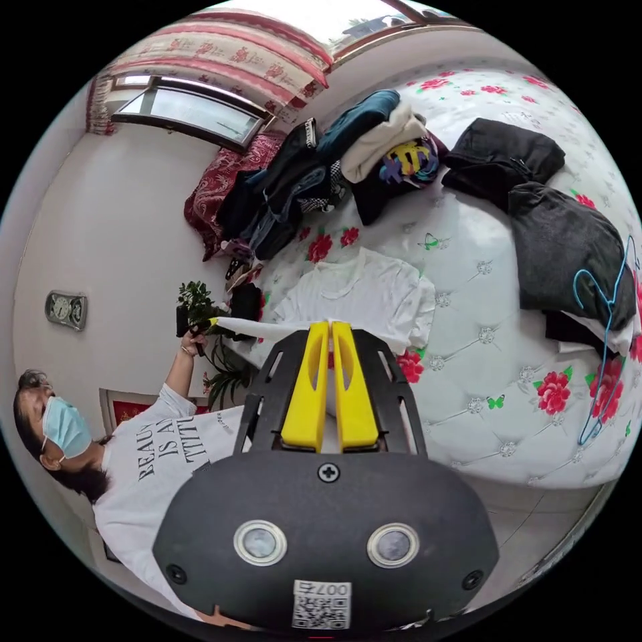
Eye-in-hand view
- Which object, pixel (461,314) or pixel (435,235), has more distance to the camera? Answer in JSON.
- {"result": "pixel (435,235)"}
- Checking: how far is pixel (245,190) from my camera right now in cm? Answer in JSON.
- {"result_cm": 72.7}
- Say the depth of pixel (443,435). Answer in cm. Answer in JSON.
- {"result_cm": 30.4}
